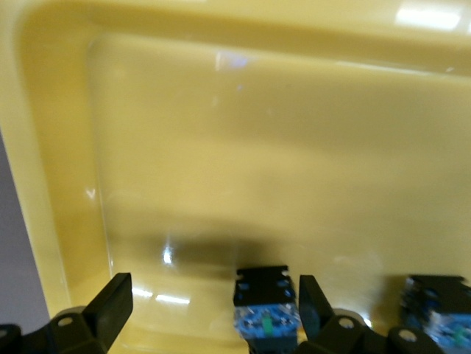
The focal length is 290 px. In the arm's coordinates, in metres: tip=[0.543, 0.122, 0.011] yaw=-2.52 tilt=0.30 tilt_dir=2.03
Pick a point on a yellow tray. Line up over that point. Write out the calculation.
Yellow tray: at (220, 147)
Spot straight below the gripper: (220, 265)
Gap right in the picture ≈ 0.003 m
Gap up in the picture ≈ 0.076 m
Picture right, in the arm's axes = (cos(yaw), sin(yaw)) = (cos(-2.52), sin(-2.52)) = (-0.813, -0.582)
Picture up, in the arm's axes = (-sin(yaw), cos(yaw)) = (0.582, -0.813)
Move = gap right · picture right + gap up · picture up = 0.003 · (-0.813, -0.582) + 0.076 · (0.582, -0.813) = (0.042, -0.064) m
Goal = tip + move = (0.543, 0.122) + (0.042, -0.064) = (0.585, 0.058) m
Distance to move = √(0.042² + (-0.064)²) = 0.077 m
Lined up to begin with (within 0.02 m)? 0.077 ≥ 0.02, so no
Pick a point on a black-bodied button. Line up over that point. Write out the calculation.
Black-bodied button: at (264, 302)
Spot straight below the gripper: (220, 265)
Gap right in the picture ≈ 0.026 m
Gap up in the picture ≈ -0.003 m
Picture right, in the arm's axes = (cos(yaw), sin(yaw)) = (cos(-2.52), sin(-2.52)) = (-0.813, -0.582)
Picture up, in the arm's axes = (-sin(yaw), cos(yaw)) = (0.582, -0.813)
Move = gap right · picture right + gap up · picture up = 0.026 · (-0.813, -0.582) + (-0.003) · (0.582, -0.813) = (-0.023, -0.013) m
Goal = tip + move = (0.543, 0.122) + (-0.023, -0.013) = (0.520, 0.109) m
Distance to move = √((-0.023)² + (-0.013)²) = 0.026 m
Lined up to begin with (within 0.02 m)? 0.026 ≥ 0.02, so no
